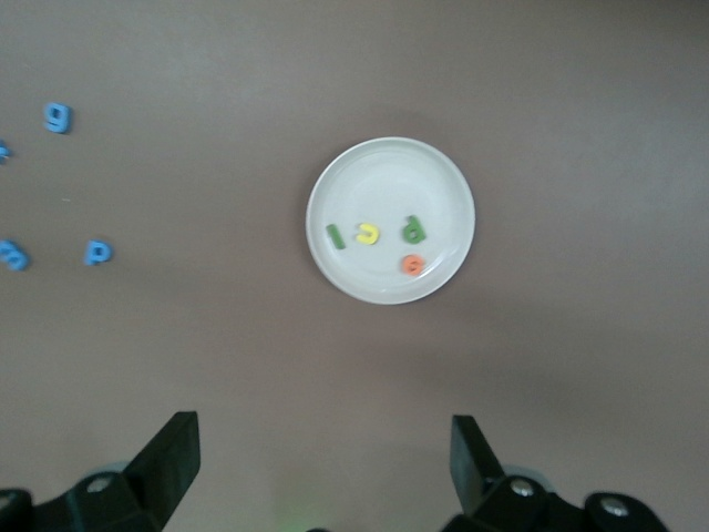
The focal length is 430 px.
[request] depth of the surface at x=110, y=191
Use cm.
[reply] Around 52.9 centimeters
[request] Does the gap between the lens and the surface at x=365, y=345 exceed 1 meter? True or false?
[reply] False
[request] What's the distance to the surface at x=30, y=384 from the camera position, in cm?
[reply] Around 58.8 centimeters
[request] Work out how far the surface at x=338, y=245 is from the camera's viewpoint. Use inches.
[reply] Around 21.0 inches
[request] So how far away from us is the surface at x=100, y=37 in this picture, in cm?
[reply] Around 48.9 centimeters
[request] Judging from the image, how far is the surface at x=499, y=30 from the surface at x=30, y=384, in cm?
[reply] Around 75.7 centimeters
